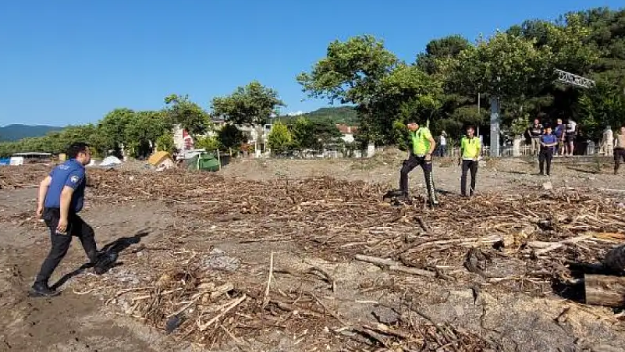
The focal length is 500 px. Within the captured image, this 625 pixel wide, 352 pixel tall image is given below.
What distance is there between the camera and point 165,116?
61.7m

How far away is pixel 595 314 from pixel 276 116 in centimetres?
5266

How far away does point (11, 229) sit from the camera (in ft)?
33.9

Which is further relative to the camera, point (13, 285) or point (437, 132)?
point (437, 132)

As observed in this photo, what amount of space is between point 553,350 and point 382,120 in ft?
130

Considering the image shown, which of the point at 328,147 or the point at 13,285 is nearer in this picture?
the point at 13,285

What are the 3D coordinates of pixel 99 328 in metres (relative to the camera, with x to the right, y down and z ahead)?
(-2.05, 1.47, 4.93)

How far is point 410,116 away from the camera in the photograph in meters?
39.0

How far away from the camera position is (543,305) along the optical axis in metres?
4.68

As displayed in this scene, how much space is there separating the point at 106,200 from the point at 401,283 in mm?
11964

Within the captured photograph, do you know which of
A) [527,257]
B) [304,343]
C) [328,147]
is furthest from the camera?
[328,147]

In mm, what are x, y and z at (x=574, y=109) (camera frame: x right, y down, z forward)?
(18770, -4747, 34557)

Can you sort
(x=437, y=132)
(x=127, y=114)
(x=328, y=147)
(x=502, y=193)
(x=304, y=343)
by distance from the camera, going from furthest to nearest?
(x=127, y=114), (x=328, y=147), (x=437, y=132), (x=502, y=193), (x=304, y=343)

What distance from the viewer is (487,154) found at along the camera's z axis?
108 feet

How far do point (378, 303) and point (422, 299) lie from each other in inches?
17.9

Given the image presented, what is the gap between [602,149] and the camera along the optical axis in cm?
1967

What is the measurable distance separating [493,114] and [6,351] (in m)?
27.6

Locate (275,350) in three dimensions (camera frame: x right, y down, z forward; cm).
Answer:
(-30, 146, 419)

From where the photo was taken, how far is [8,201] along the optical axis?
15498mm

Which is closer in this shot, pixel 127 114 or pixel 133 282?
pixel 133 282

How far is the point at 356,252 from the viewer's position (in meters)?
6.78

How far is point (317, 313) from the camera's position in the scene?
4.77 meters

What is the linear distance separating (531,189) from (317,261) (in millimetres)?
7903
